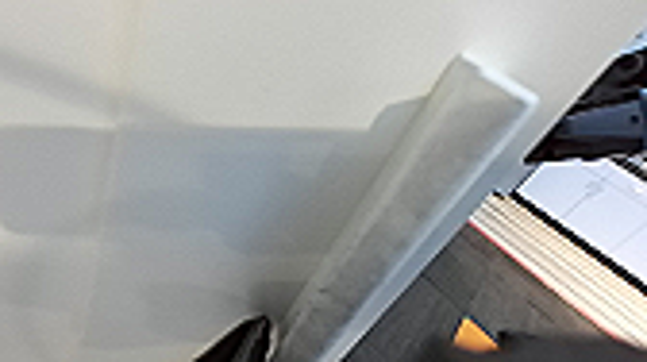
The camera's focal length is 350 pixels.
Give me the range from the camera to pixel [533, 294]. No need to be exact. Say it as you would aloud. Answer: One hundred ninety-seven centimetres.
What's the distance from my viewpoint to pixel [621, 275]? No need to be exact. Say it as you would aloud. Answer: Two hundred twenty-six centimetres.
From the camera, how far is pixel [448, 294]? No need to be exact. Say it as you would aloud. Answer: One hundred seventy-three centimetres.
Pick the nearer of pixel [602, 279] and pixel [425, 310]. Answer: Pixel [425, 310].
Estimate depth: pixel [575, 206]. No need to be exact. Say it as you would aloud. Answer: Two hundred forty-three centimetres.
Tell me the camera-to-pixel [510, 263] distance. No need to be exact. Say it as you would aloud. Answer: Two hundred fifteen centimetres.
